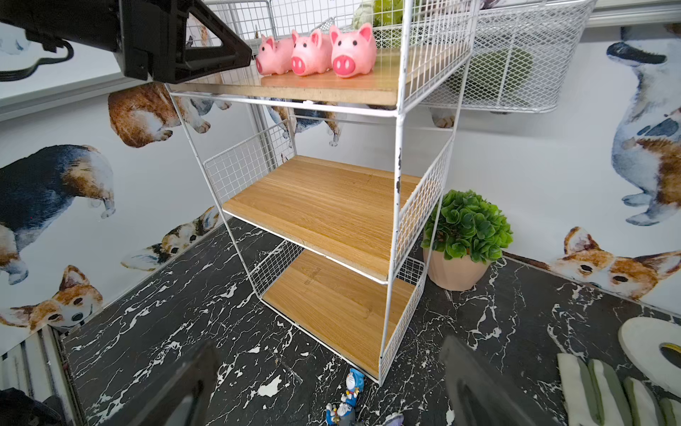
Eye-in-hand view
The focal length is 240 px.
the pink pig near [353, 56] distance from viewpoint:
17.2 centimeters.
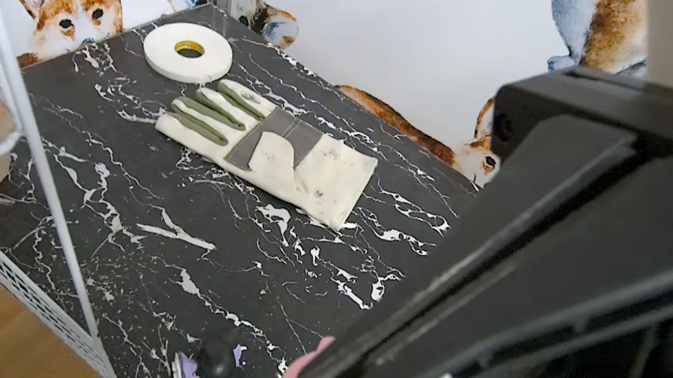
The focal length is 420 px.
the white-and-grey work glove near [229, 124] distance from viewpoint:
52.7 centimeters.
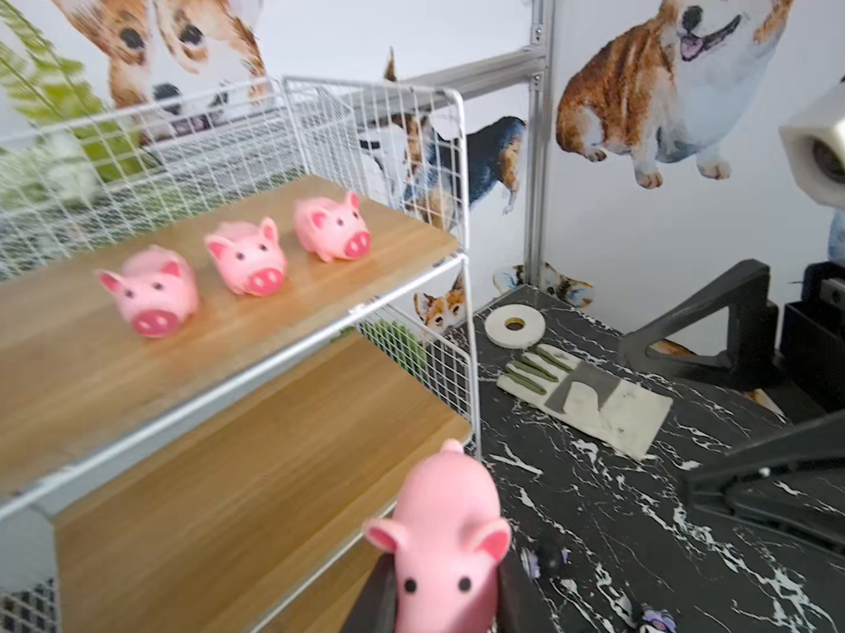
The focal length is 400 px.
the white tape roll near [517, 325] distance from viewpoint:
82.3 centimeters.
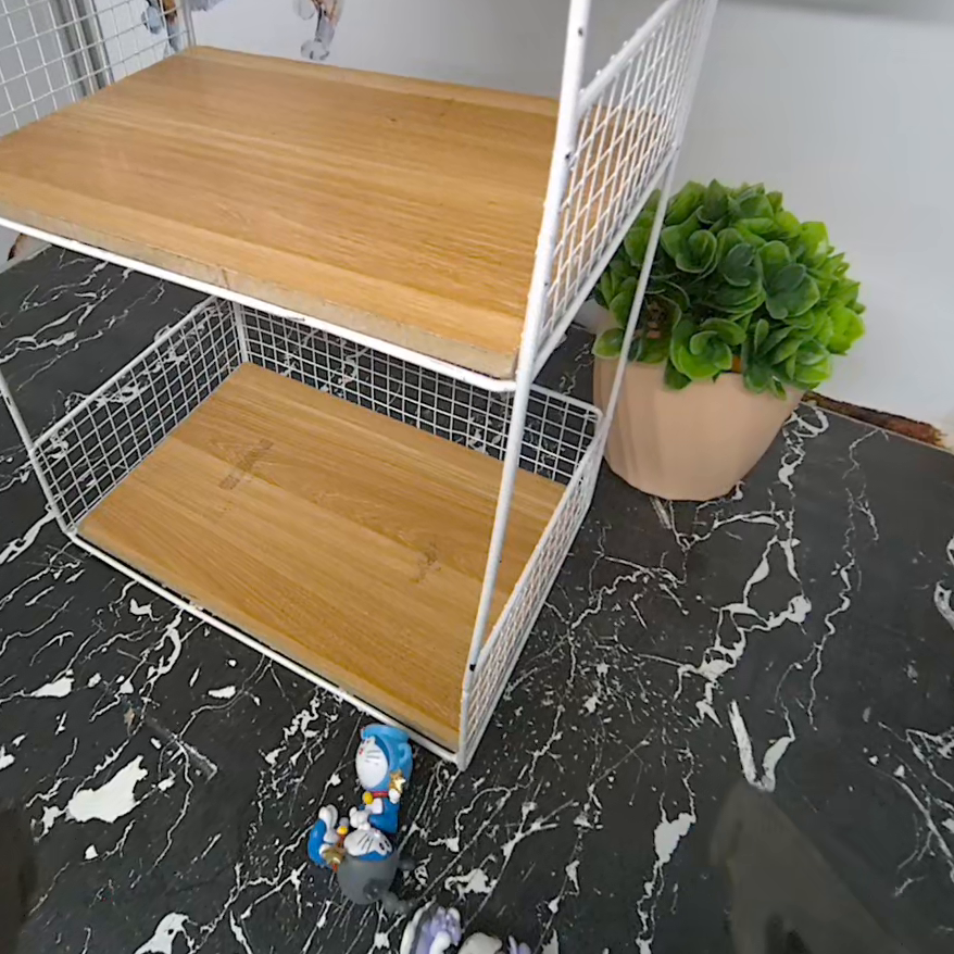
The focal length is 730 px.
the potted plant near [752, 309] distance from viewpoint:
38.3 centimeters.
